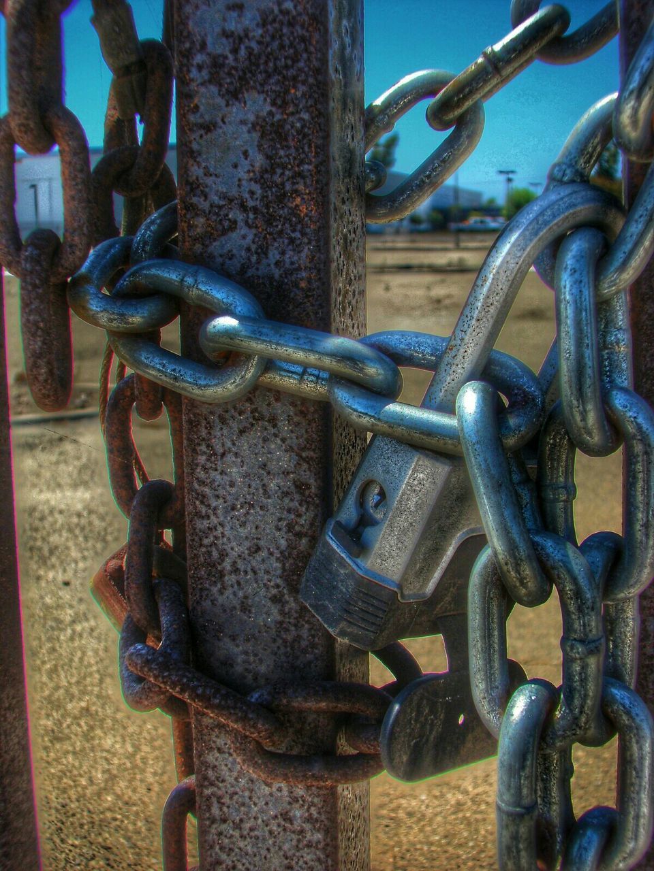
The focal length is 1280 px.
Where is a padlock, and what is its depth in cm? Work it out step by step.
Location: (426, 484)
Endpoints: (342, 637), (572, 184)
Apparent size = √((572 − 342)² + (637 − 184)²) = 508 px
Physical size ≈ 11.3 cm
Depth = focal length × physical size / apparent size = 1280 × 11.3 / 508 = 28.5 cm
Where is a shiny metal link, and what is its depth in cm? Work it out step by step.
Location: (582, 344)
Endpoints: (575, 231), (591, 456)
Apparent size = √((591 − 575)² + (456 − 231)²) = 226 px
Physical size ≈ 4.7 cm
Depth = focal length × physical size / apparent size = 1280 × 4.7 / 226 = 26.6 cm
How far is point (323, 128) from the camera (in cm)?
30.8
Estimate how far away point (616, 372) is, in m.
0.278
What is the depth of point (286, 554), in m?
0.318
